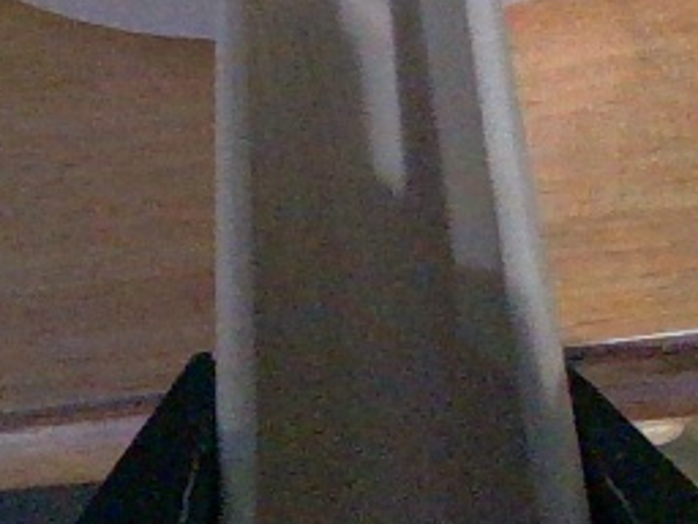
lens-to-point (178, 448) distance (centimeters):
8.3
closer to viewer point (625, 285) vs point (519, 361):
point (519, 361)
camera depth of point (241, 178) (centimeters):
9.6
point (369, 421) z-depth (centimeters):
10.1
